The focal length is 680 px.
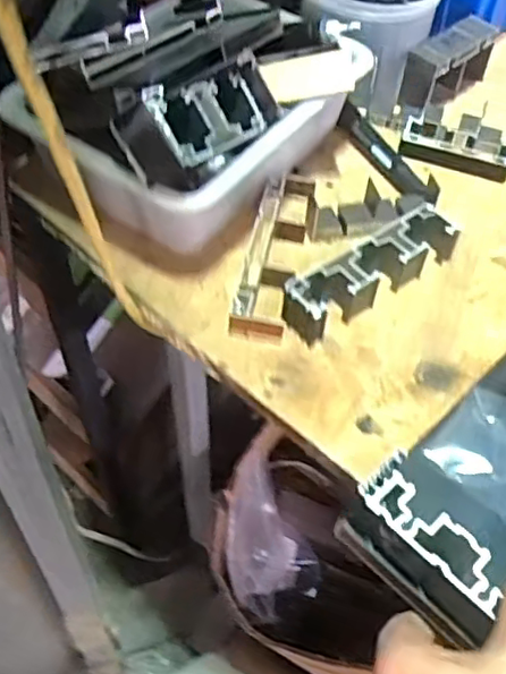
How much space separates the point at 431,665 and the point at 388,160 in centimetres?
38.6

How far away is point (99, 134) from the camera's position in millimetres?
448

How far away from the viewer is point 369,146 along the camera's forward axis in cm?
56.0

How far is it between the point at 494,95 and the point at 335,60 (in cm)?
19.0

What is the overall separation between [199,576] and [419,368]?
863 millimetres

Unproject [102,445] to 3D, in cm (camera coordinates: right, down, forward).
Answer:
(-20.9, 15.2, 94.8)

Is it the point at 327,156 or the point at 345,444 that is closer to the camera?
the point at 345,444

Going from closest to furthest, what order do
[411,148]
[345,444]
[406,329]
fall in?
[345,444] → [406,329] → [411,148]

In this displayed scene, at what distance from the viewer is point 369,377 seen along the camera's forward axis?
43.2cm

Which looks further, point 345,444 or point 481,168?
point 481,168

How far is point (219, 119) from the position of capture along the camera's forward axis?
0.45m

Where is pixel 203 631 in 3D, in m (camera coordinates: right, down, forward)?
(-0.086, 0.515, 1.170)

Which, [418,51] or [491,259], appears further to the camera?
[418,51]

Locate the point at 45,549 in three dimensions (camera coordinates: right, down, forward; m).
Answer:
(-0.150, 0.155, 0.493)

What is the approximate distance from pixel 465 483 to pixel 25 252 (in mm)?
504

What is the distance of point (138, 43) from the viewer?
50.1 centimetres

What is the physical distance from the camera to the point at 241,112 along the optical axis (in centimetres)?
47.0

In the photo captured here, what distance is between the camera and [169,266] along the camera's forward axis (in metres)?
0.48

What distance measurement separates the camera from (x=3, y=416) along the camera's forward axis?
370mm

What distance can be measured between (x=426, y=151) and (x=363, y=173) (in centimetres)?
6.1

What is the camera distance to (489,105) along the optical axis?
604 mm

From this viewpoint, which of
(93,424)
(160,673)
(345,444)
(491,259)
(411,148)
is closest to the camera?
(345,444)

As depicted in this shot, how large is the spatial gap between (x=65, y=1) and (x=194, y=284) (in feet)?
0.79
